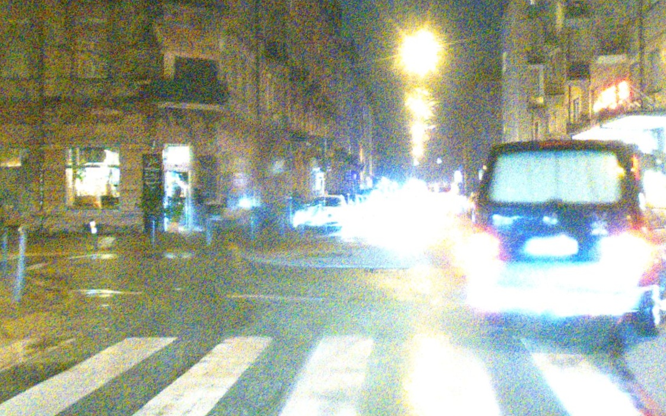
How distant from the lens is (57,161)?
3588cm

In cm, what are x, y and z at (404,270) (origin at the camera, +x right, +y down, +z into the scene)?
(125, 105, 1671)

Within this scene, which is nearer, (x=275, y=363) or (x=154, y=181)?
(x=275, y=363)

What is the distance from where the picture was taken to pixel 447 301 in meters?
12.5

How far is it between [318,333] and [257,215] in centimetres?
3514

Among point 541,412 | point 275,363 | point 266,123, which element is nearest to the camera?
point 541,412

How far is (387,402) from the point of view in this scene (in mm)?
7149

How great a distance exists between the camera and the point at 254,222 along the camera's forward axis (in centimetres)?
4579

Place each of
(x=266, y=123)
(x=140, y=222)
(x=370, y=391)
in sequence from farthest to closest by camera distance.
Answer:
(x=266, y=123) > (x=140, y=222) > (x=370, y=391)

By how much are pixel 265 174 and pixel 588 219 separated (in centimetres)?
4122

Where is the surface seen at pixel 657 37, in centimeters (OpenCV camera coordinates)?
(1099, -553, 3150)

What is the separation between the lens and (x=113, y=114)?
35.6 metres

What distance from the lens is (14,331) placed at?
1063 cm

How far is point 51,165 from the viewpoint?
1411 inches

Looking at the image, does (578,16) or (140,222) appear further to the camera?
(578,16)

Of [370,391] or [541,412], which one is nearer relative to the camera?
[541,412]

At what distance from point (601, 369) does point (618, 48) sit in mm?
32379

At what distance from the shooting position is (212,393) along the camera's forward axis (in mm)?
7220

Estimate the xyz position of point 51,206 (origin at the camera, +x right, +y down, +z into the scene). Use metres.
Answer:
(-10.11, -0.08, 35.88)

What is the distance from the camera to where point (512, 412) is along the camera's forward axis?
21.4 ft

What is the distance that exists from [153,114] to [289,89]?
81.0 ft

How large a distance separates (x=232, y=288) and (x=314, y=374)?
7031 millimetres

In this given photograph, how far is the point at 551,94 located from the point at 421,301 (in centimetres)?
4371
